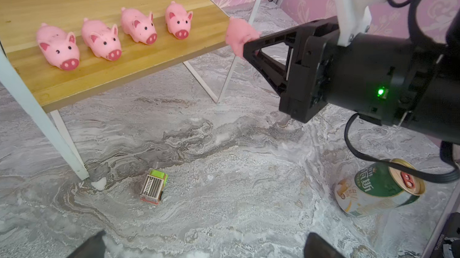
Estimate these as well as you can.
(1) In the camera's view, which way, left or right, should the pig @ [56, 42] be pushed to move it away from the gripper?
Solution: Left.
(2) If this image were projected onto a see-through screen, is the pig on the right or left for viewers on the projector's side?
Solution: Left.
